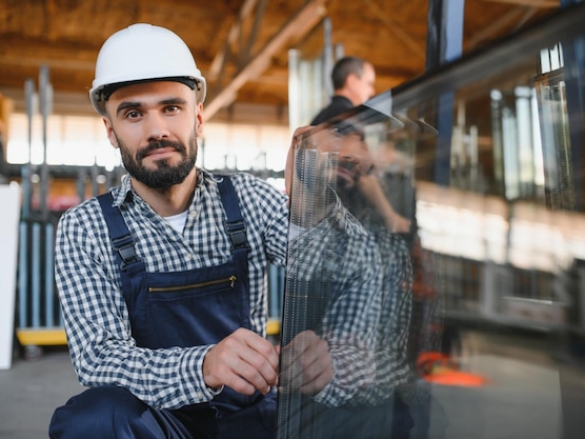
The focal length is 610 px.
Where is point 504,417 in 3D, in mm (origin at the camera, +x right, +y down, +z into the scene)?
(271, 253, 776)

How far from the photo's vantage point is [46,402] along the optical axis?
260cm

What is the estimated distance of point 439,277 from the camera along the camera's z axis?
0.93 meters

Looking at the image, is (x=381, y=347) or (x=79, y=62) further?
(x=79, y=62)

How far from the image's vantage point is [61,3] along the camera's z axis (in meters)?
7.65

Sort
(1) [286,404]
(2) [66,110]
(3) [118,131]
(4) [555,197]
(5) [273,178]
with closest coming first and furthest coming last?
1. (4) [555,197]
2. (1) [286,404]
3. (3) [118,131]
4. (5) [273,178]
5. (2) [66,110]

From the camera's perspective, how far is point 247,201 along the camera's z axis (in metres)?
1.45

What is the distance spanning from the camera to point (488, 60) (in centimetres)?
64

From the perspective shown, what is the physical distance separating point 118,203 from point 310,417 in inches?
24.6

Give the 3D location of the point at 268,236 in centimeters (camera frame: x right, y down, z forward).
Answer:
(-6, 4, 146)

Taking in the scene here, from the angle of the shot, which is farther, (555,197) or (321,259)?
(321,259)

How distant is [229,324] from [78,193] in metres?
3.02

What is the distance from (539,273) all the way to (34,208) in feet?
13.0

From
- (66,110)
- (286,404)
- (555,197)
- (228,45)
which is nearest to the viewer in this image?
(555,197)

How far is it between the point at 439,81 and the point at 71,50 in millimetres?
9268

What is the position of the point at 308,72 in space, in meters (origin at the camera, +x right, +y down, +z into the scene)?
(0.16, -1.40, 5.80)

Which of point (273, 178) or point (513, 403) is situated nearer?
point (513, 403)

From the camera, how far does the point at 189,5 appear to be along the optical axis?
7.73 meters

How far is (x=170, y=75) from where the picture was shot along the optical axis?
1.36m

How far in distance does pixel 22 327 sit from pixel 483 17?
722 cm

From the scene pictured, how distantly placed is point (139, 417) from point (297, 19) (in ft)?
16.3

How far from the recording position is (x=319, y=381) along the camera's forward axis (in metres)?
1.06

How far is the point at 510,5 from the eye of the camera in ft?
26.4
